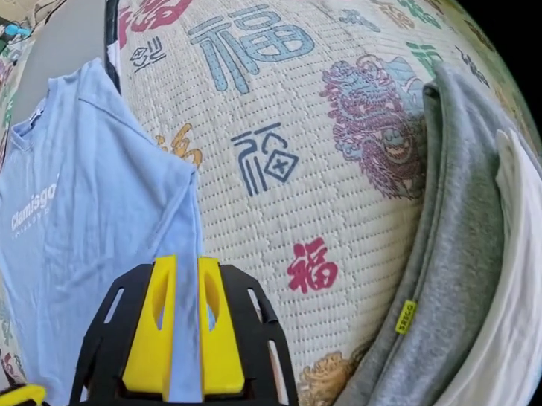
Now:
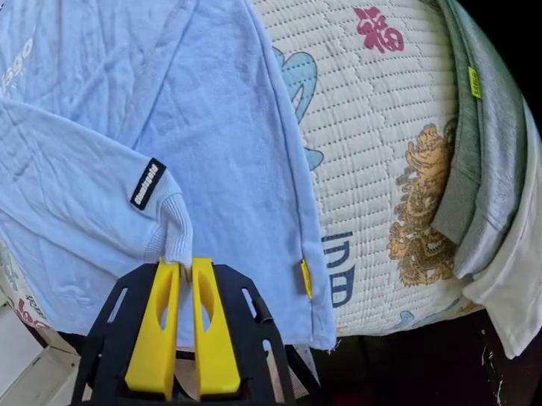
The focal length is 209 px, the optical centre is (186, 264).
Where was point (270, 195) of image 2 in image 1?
[187, 386]
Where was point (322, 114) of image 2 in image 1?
hidden
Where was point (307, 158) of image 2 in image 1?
hidden
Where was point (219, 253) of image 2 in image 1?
hidden
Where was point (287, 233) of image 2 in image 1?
out of view
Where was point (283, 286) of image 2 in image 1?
out of view
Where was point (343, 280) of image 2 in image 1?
out of view
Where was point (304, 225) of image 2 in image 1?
out of view
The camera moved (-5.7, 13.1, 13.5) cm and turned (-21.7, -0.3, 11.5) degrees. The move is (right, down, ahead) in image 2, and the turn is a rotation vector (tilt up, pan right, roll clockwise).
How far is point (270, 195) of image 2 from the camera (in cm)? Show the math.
Same point in image 1: (187, 386)
Lens distortion: too large to triangulate
Depth by eye ~ 19.6 cm
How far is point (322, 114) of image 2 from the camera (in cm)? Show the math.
Same point in image 1: hidden, so can't triangulate
Depth by eye ~ 14.5 cm
